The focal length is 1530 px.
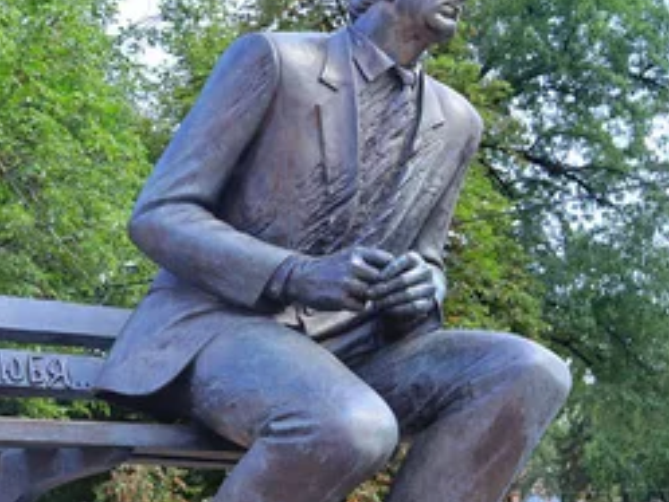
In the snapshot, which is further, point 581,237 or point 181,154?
point 581,237

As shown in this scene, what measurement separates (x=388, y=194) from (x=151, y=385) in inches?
33.1

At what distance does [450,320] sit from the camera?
19.9 meters

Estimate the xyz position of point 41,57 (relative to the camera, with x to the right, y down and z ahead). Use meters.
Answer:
(-2.97, -1.98, 15.44)

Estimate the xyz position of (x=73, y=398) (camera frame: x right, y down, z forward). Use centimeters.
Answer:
(-79, 45, 458)

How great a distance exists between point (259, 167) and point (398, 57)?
0.50 m

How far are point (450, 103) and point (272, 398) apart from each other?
3.91 ft

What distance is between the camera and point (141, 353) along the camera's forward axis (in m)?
4.00

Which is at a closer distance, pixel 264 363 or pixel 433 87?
pixel 264 363

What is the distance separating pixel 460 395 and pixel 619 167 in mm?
22119

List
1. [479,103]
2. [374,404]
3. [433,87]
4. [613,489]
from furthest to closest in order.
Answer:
1. [613,489]
2. [479,103]
3. [433,87]
4. [374,404]

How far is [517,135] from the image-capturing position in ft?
84.0

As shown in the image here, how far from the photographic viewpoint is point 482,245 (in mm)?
20890

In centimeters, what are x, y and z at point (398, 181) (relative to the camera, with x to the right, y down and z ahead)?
(17, -19, 423)

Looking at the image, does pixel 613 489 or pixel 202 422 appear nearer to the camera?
pixel 202 422

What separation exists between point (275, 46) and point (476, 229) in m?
17.1

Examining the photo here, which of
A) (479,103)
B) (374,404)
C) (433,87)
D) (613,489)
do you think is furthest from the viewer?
(613,489)

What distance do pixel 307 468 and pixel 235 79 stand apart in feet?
3.62

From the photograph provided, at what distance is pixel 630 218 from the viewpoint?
2549 cm

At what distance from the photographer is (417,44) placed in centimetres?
425

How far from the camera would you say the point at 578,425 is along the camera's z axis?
41.0m

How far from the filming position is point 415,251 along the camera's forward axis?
4.36 meters

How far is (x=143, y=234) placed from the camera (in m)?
3.99
